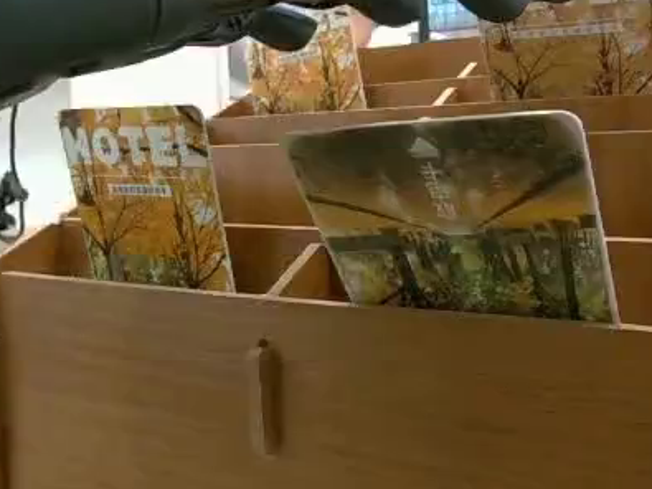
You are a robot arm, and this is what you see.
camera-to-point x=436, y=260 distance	121 mm
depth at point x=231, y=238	174 mm
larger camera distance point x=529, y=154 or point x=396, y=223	point x=396, y=223
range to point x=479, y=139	100 mm
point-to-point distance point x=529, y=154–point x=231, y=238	92 mm
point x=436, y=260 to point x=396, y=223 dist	9 mm
